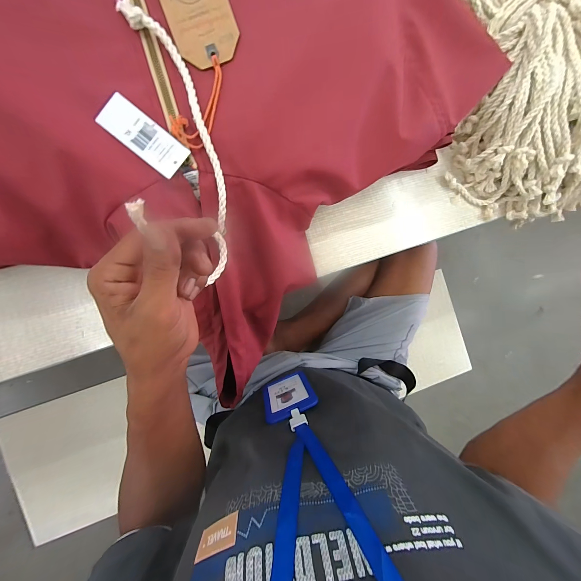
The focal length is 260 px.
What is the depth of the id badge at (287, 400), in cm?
37.2
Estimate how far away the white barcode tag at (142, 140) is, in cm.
23.8
